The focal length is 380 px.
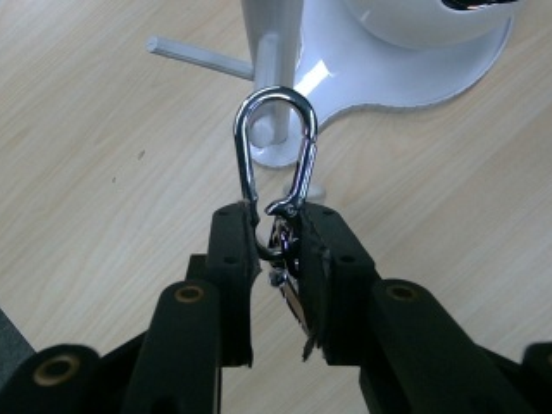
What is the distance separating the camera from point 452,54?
1.015ft

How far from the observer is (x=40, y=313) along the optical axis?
31.2 cm

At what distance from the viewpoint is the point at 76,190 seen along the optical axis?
31.8cm

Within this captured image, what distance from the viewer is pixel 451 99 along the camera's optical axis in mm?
321

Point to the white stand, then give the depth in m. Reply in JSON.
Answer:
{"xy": [395, 78], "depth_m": 0.309}

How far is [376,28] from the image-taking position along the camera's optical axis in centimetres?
27.1

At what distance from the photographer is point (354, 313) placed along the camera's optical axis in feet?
0.255

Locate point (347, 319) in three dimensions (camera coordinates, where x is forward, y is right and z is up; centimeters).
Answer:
(7.8, 1.4, -2.3)

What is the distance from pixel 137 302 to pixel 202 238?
3.12 inches

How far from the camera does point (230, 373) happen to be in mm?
310

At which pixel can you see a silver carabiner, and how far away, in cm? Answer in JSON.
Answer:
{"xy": [275, 163], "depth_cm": 30.4}

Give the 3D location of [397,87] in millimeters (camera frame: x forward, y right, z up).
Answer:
(308, 96, 96)

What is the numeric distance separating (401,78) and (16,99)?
0.338m

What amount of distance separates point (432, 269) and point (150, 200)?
0.241 m

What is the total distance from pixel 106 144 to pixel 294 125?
0.166 m

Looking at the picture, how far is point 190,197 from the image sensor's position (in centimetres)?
31.7
